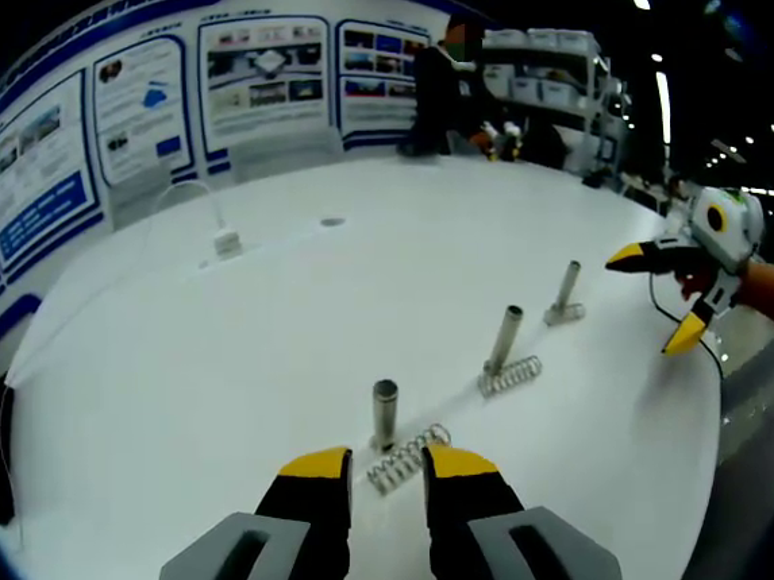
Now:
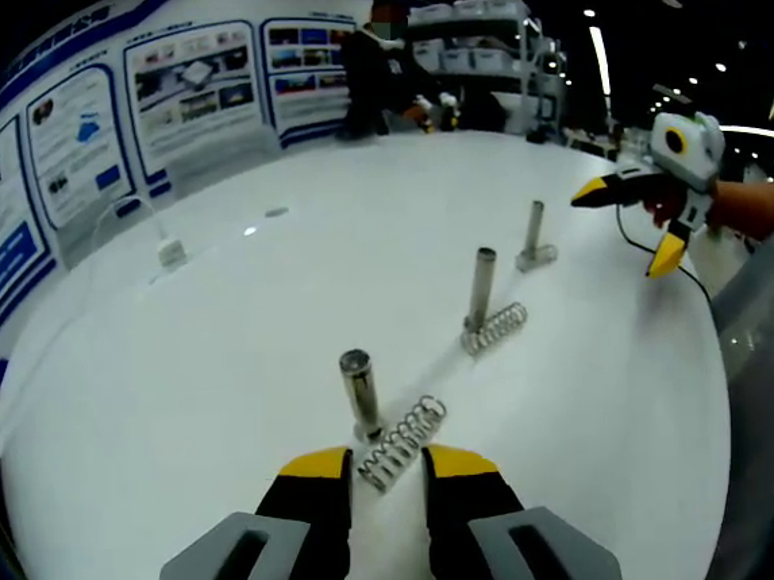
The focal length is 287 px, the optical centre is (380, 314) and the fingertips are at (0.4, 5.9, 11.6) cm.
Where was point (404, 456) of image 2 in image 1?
[407, 471]
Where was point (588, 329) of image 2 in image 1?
[595, 391]
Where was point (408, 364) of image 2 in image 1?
[427, 396]
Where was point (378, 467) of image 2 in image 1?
[384, 474]
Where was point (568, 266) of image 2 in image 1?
[593, 325]
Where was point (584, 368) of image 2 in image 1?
[581, 427]
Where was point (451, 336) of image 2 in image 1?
[470, 376]
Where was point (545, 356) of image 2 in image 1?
[549, 410]
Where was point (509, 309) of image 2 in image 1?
[527, 361]
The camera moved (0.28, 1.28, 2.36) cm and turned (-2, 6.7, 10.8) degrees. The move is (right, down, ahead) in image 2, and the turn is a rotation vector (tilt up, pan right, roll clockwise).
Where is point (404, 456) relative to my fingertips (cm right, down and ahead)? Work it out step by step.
In image 1: (407, 471)
Lens distortion: too large to triangulate
Depth by eye ≈ 12.6 cm
Right of the camera ≈ 1.2 cm
Down from the camera ≈ 6.9 cm
Offset = (right, down, depth) − fingertips = (1.2, 6.9, 12.6) − (0.4, 5.9, 11.6) = (0.8, 1.0, 1.0) cm
Between the fingers? maybe
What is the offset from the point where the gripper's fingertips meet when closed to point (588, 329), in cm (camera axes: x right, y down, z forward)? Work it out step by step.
In image 1: (595, 391)
Lens distortion: too large to triangulate
Depth by eye ≈ 17.6 cm
Right of the camera ≈ 15.7 cm
Down from the camera ≈ 1.1 cm
Offset = (right, down, depth) − fingertips = (15.7, 1.1, 17.6) − (0.4, 5.9, 11.6) = (15.3, -4.8, 6.0) cm
Between the fingers? no
